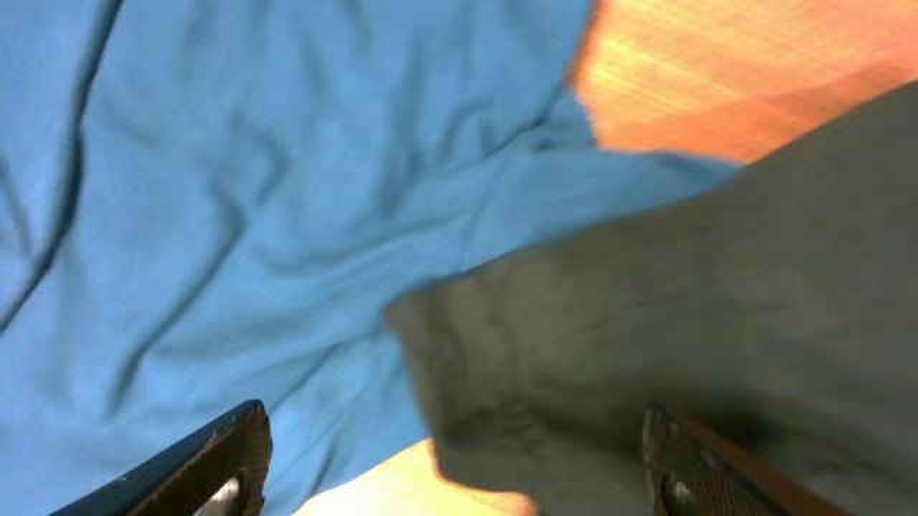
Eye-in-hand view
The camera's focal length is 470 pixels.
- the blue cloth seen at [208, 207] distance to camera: 20.7 centimeters
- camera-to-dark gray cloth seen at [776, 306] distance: 22.7 centimeters
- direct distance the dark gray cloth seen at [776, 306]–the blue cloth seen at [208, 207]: 27.3 centimeters
